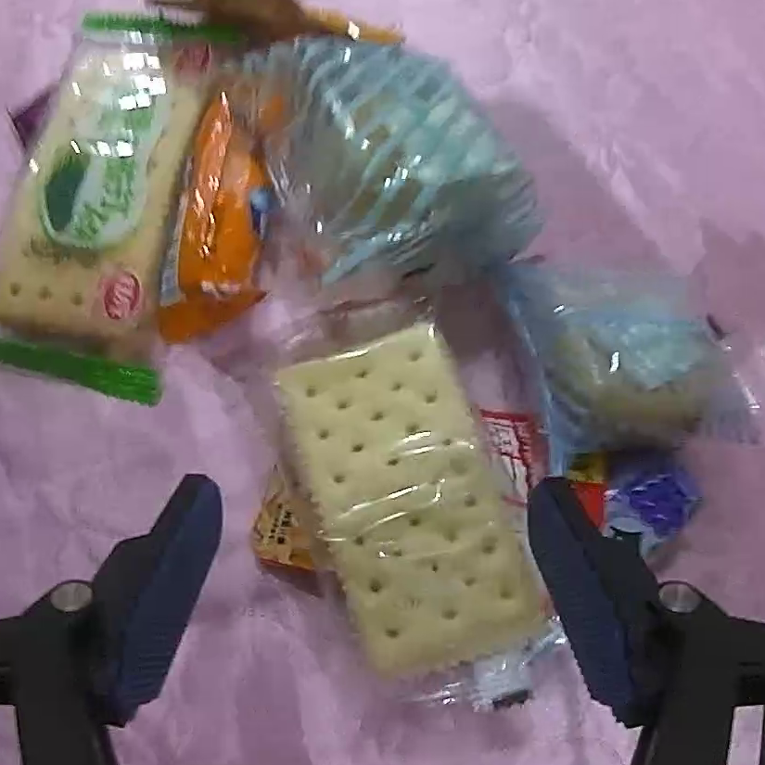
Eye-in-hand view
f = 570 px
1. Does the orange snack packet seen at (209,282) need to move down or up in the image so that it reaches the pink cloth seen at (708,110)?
up
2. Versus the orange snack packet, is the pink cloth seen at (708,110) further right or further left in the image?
right
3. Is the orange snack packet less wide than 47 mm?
yes
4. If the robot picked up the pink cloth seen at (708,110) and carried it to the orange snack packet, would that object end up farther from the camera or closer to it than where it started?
closer
